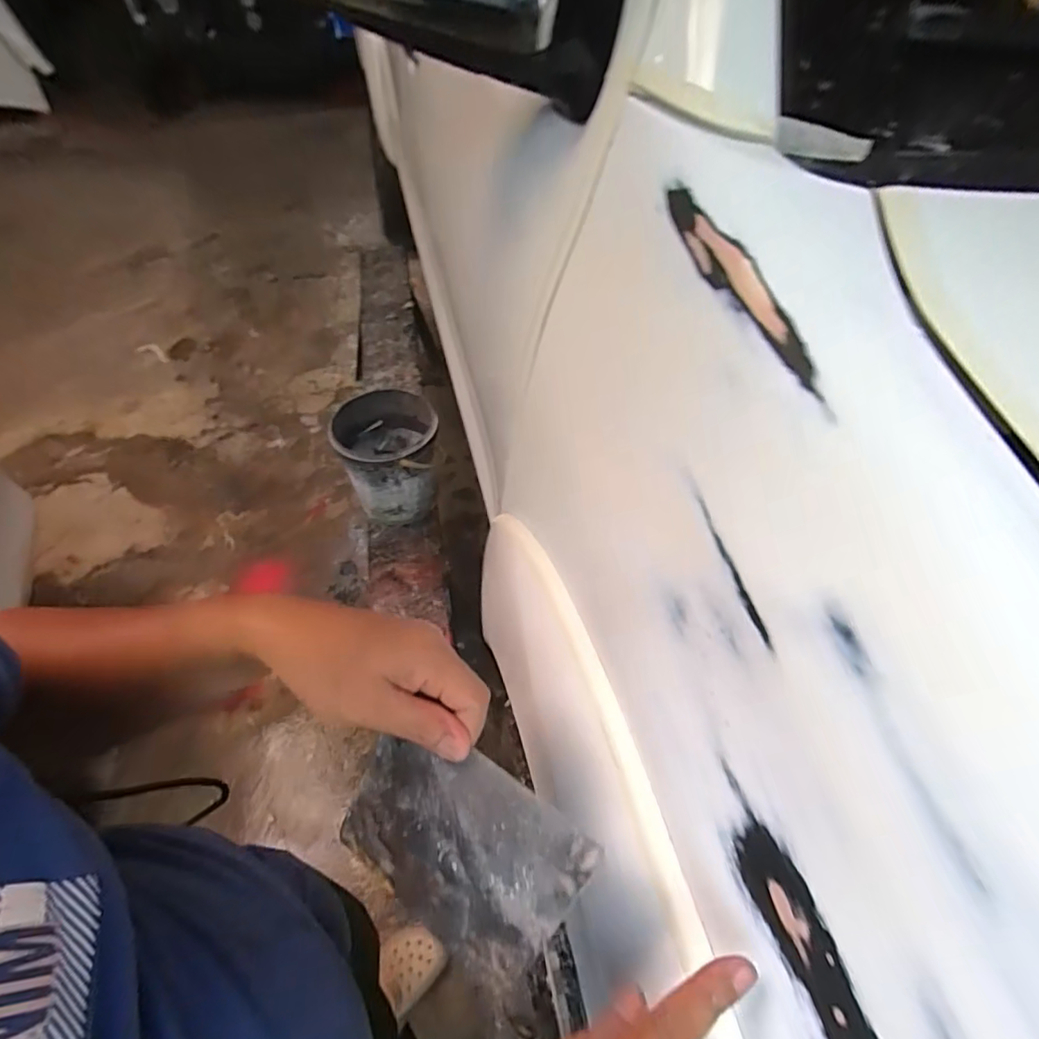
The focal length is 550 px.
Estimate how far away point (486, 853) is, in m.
0.302
